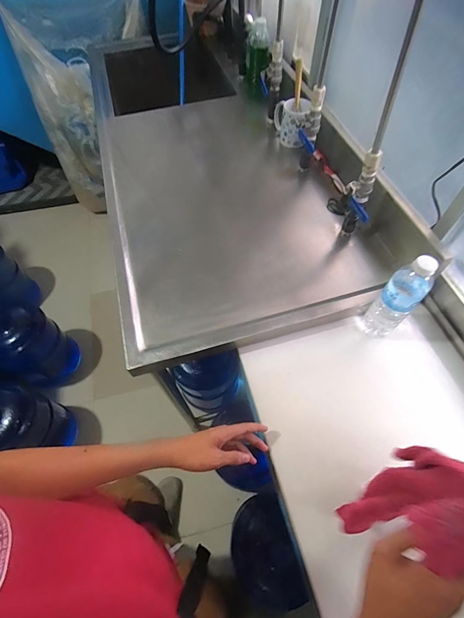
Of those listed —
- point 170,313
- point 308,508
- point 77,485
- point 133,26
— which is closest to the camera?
point 77,485

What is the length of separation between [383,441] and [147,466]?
15.91 inches

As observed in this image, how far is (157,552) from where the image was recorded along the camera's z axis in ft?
1.354

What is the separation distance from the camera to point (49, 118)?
151.9 centimetres

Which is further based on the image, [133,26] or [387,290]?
[133,26]

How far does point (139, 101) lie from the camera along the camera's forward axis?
1429 mm

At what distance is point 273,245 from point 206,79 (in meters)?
1.260

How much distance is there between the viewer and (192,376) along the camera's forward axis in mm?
1148

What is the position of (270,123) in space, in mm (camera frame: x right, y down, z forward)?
(127, -613, 1033)

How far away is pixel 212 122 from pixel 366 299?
82.5 cm

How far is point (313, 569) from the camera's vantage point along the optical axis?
0.462 m

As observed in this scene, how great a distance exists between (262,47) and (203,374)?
1101 millimetres

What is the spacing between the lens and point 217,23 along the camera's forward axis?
4.492 feet

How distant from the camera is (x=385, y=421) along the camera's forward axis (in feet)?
1.889

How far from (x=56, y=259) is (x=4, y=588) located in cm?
198.6

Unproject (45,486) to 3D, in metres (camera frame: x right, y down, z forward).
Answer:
(-0.226, 0.216, 0.380)

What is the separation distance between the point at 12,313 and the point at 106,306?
1.665 ft

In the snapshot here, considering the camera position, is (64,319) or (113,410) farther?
(64,319)

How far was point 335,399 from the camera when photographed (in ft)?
2.005

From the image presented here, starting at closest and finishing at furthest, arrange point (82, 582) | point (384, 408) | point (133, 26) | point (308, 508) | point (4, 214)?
point (82, 582) < point (308, 508) < point (384, 408) < point (133, 26) < point (4, 214)

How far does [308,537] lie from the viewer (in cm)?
48.8

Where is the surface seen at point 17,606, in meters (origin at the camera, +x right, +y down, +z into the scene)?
(-0.151, 0.211, 0.221)

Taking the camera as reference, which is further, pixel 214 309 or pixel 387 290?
pixel 214 309
